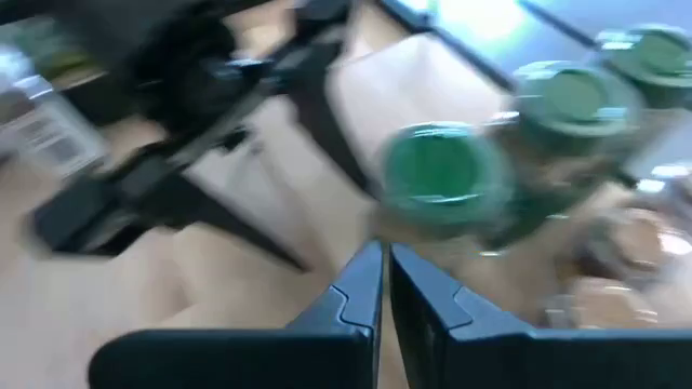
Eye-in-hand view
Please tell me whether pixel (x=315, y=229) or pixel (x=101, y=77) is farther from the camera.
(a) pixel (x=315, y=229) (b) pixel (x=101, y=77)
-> b
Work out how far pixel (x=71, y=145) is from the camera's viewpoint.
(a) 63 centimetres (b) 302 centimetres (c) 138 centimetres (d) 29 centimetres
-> d
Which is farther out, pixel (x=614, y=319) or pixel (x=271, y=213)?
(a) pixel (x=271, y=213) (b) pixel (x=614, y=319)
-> a
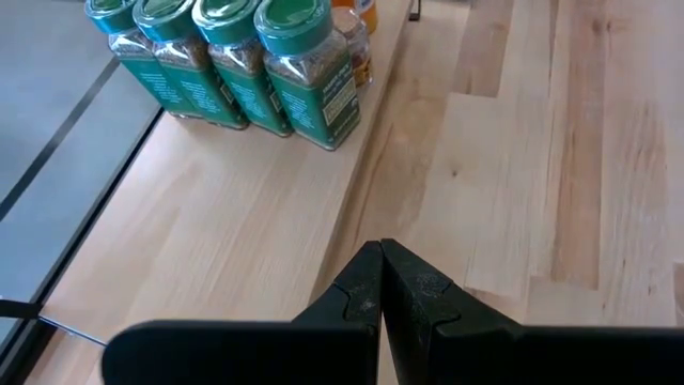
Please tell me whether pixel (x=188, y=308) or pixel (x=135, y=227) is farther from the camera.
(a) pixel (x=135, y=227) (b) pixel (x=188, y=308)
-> a
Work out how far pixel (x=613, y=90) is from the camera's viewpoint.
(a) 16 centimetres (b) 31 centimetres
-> b
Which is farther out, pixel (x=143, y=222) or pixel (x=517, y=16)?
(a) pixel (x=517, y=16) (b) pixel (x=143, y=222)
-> a
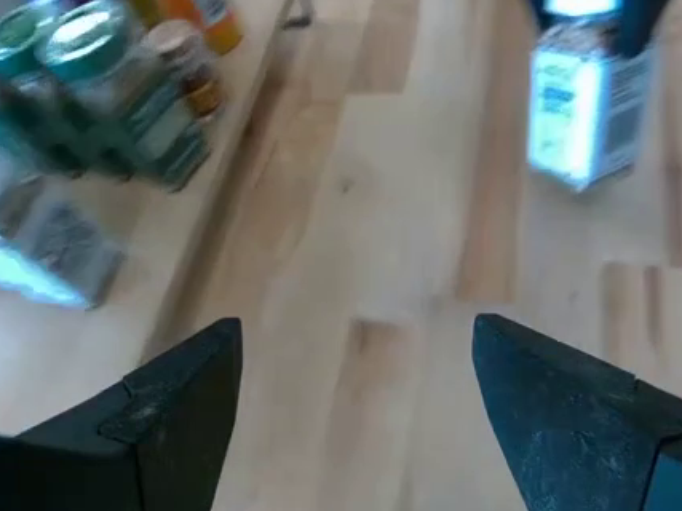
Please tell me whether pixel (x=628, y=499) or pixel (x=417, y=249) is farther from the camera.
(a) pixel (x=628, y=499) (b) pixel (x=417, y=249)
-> b
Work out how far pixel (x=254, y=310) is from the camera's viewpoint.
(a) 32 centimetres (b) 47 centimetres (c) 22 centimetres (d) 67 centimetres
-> a
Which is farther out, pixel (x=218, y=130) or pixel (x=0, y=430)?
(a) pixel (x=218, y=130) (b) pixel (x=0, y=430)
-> a
